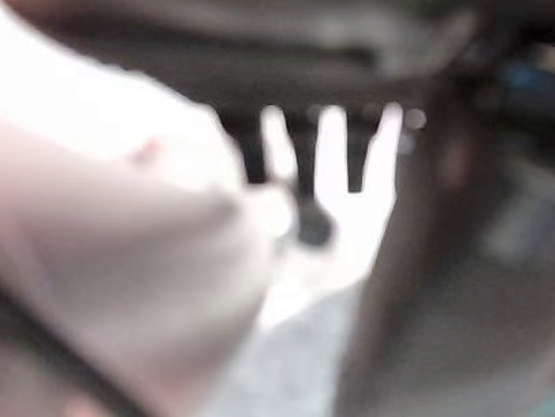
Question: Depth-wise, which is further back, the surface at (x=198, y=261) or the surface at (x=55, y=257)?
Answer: The surface at (x=198, y=261).

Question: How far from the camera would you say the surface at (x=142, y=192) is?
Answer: Around 4.4 inches.

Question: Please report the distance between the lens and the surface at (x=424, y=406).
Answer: Around 2.8 inches.

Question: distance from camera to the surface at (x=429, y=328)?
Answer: Around 2.4 inches.

